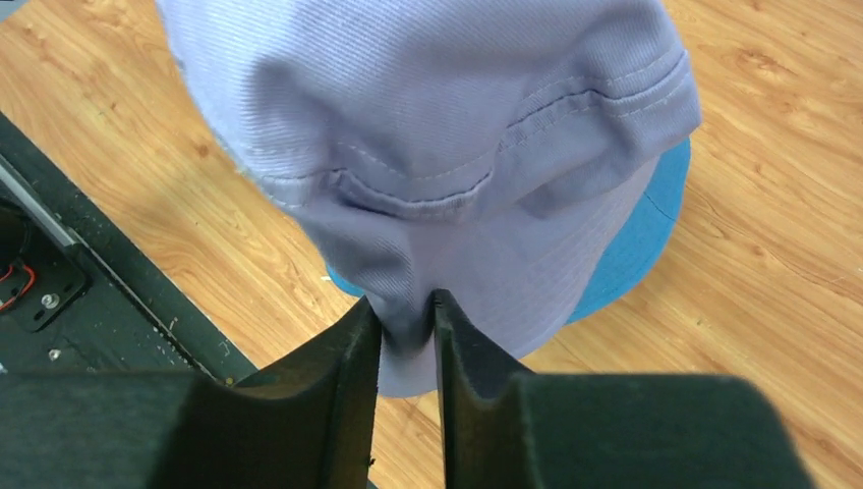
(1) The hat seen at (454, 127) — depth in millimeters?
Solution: 105
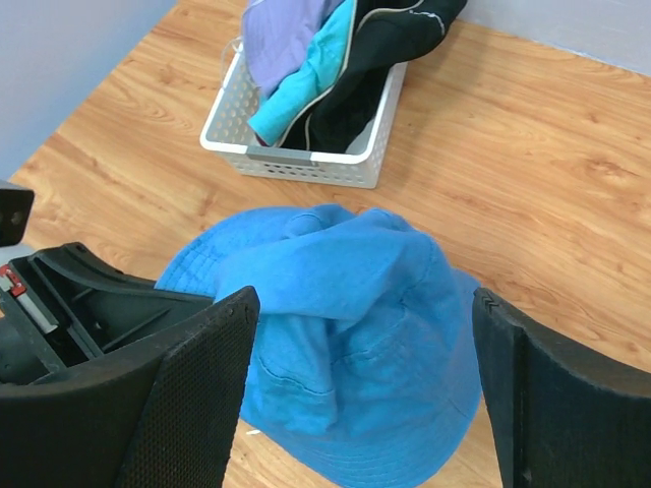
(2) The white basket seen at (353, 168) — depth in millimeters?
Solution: 493
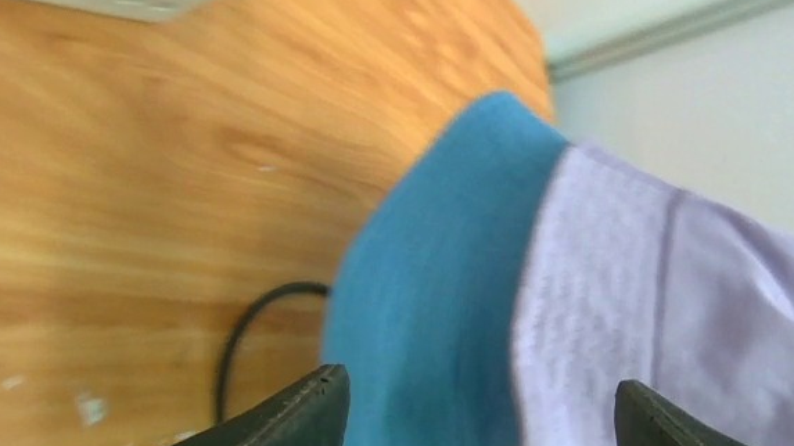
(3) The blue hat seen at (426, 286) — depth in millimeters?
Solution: 236
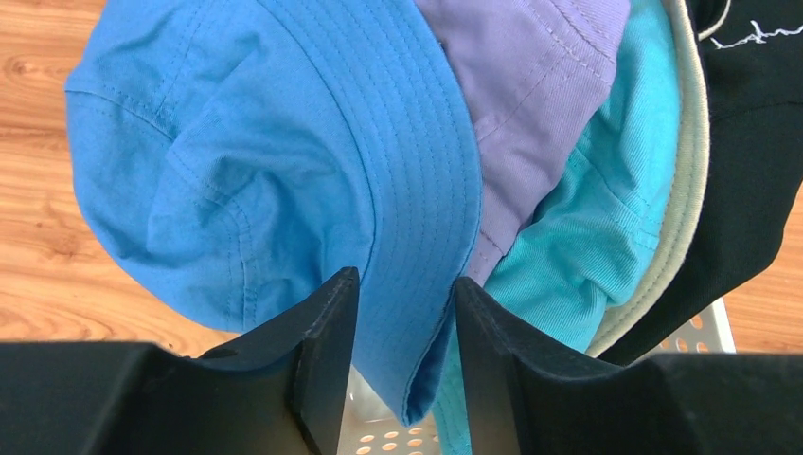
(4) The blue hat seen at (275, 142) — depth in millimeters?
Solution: 179
